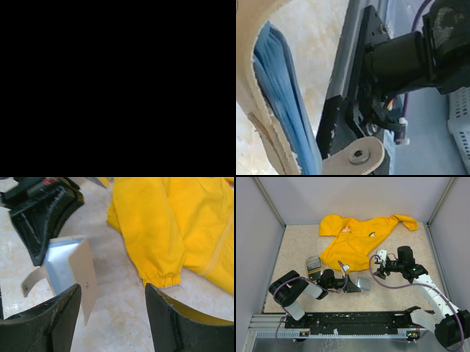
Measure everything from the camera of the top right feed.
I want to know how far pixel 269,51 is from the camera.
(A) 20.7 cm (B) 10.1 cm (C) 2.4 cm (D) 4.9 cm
B
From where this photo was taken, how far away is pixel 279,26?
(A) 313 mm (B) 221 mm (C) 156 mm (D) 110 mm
A
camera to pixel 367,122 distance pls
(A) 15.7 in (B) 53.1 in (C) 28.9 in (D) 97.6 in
A
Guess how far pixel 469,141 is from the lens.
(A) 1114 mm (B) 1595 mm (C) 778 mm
C
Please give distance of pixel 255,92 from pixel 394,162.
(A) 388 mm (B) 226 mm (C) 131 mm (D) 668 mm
A
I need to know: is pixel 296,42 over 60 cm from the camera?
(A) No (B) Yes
A
